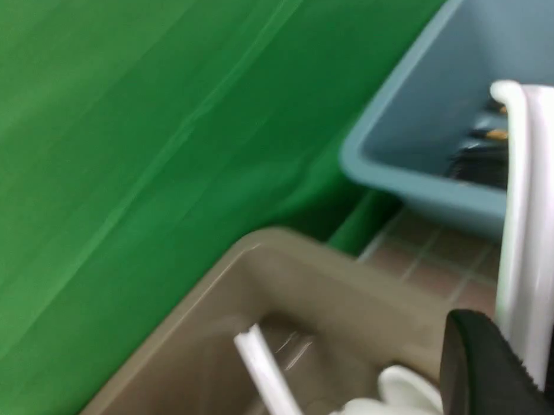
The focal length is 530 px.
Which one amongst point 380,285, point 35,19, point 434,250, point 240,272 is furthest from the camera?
point 434,250

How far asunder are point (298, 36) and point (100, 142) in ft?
0.449

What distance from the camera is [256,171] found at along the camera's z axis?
33.6cm

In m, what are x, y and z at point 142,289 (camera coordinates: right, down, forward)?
(-0.076, 0.047, 0.308)

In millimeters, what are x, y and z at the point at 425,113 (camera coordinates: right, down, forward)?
(112, -71, 396)

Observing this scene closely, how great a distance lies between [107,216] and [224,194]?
72 mm

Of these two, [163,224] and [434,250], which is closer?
[163,224]

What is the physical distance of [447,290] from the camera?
0.359m

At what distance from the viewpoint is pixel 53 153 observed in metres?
0.255

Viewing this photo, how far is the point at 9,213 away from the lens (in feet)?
0.820

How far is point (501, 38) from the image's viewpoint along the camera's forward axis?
1.444 feet

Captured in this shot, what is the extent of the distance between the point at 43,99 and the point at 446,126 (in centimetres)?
29.3

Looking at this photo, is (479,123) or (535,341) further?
(479,123)

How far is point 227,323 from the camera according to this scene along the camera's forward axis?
0.334m

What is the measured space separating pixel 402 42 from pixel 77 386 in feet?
1.037

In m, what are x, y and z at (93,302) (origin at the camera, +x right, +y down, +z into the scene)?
(-0.097, 0.051, 0.291)

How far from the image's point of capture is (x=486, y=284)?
350 mm

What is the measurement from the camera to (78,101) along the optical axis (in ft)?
0.837

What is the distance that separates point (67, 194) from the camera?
10.42 inches

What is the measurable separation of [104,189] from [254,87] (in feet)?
0.344

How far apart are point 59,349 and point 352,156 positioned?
0.207m

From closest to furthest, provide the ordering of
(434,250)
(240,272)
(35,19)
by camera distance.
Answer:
(35,19), (240,272), (434,250)

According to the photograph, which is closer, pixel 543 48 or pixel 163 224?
pixel 163 224
